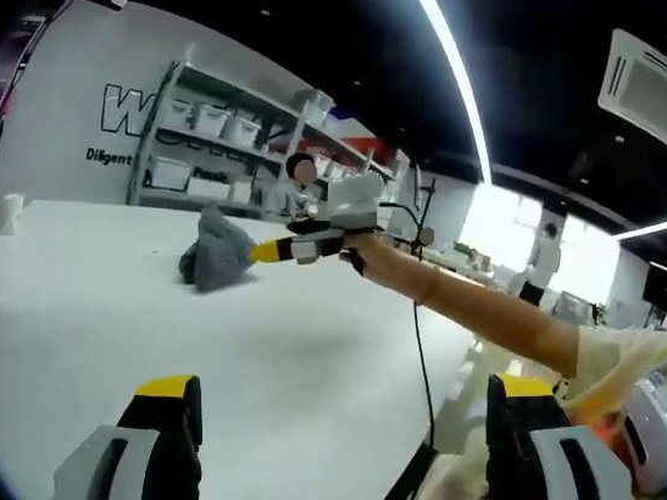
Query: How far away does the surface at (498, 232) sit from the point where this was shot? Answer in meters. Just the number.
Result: 4.93
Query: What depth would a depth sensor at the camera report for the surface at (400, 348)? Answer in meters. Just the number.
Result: 0.42
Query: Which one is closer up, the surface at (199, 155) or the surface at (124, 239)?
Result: surface at (124, 239)
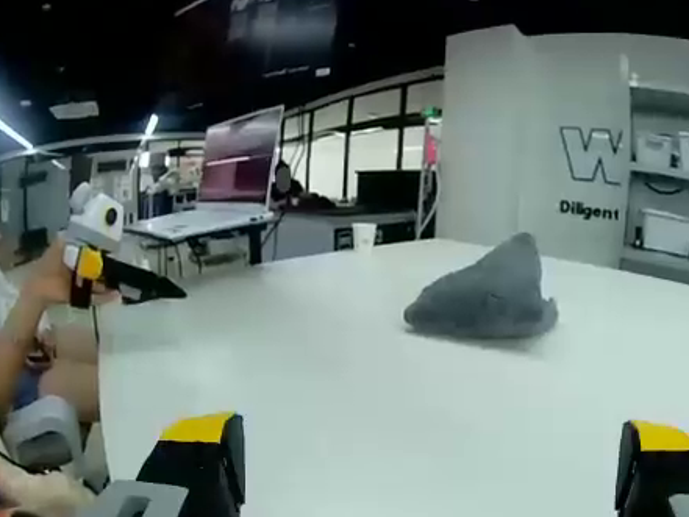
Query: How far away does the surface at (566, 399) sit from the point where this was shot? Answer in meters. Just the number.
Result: 0.25
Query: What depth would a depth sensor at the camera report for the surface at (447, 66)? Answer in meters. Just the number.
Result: 2.61
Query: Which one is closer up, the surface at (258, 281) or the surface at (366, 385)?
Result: surface at (366, 385)
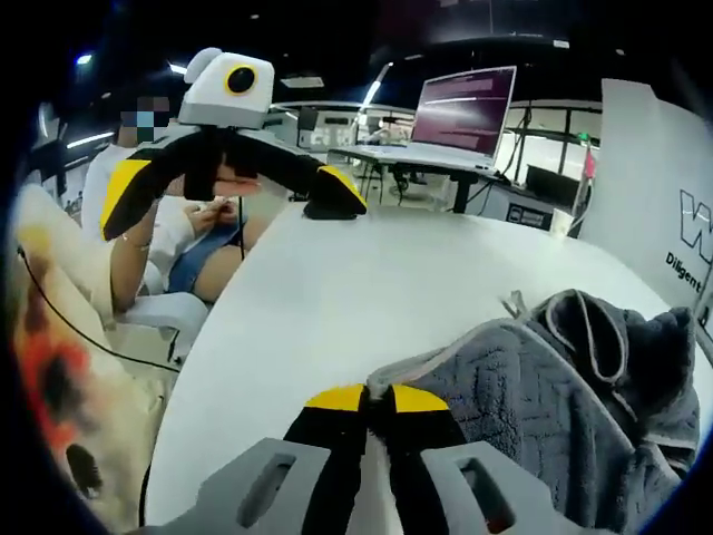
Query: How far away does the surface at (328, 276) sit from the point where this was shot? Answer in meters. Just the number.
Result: 0.24
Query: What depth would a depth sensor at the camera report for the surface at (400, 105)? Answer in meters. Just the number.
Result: 4.43
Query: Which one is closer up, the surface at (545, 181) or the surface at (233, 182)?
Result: surface at (233, 182)
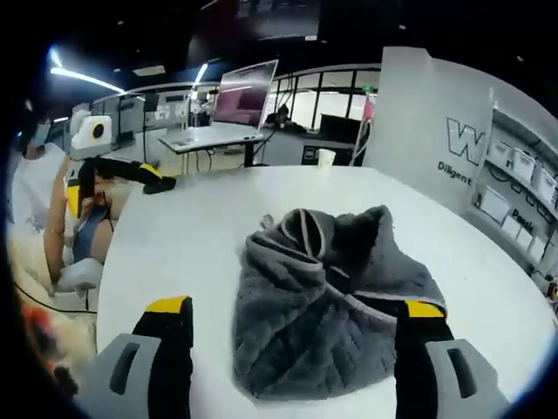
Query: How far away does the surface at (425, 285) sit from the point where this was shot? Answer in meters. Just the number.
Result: 0.17
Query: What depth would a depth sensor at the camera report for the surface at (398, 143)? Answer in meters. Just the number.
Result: 2.04
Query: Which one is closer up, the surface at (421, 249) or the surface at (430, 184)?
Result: surface at (421, 249)
